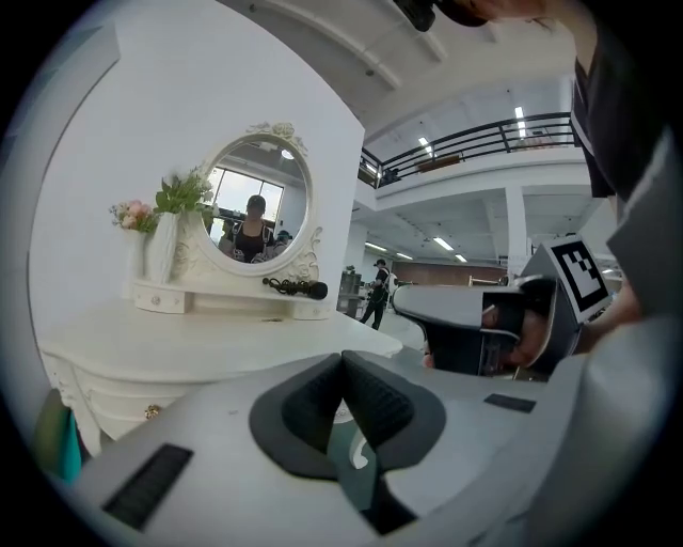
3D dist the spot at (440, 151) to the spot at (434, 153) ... 0.15 meters.
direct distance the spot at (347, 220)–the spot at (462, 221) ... 3.60 meters.
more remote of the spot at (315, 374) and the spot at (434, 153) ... The spot at (434, 153).
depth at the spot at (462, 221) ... 3.06 meters.
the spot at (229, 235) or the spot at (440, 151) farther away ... The spot at (440, 151).
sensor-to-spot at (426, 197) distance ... 2.36 meters.
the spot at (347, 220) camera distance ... 0.89 meters.
